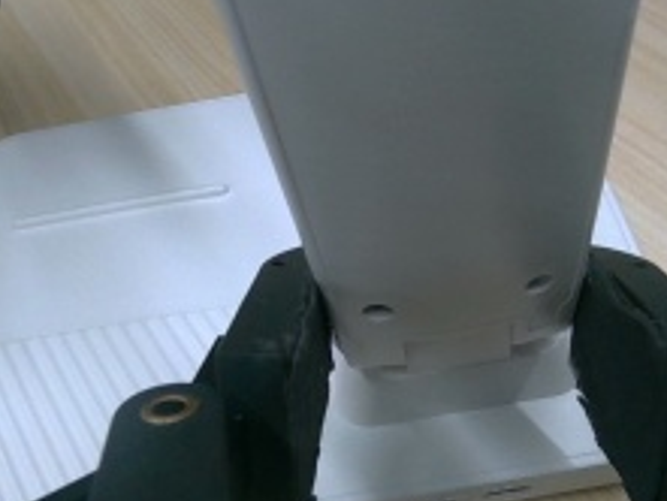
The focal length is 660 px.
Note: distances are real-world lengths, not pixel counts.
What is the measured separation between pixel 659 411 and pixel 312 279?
0.05 meters

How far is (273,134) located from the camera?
0.07 metres

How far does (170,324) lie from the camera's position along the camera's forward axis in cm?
15.5

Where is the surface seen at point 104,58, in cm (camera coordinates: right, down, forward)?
(-7.9, -6.7, 23.6)

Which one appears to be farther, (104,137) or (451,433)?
(104,137)

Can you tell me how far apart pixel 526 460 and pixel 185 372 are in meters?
0.07

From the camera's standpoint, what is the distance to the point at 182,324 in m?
0.15

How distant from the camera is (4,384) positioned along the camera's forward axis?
15.0 cm

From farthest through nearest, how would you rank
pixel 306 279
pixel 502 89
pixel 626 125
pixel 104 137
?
pixel 104 137
pixel 626 125
pixel 306 279
pixel 502 89

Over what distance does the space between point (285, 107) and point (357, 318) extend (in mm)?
35

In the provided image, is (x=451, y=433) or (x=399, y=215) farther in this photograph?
(x=451, y=433)

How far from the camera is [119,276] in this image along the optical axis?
17.0 centimetres

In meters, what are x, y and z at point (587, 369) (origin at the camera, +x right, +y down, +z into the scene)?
(0.036, 0.017, 0.089)

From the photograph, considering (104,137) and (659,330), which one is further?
(104,137)

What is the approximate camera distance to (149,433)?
65 mm

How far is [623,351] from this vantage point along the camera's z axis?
0.258 ft

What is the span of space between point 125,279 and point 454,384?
97 millimetres

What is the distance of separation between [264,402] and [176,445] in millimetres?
12

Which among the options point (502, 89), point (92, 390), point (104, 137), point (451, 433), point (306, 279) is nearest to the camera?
point (502, 89)

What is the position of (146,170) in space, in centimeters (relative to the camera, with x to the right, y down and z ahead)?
(-5.3, -2.3, 19.2)

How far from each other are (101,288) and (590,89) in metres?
0.14

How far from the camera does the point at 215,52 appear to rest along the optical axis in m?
0.23

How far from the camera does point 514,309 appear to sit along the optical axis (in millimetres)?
87
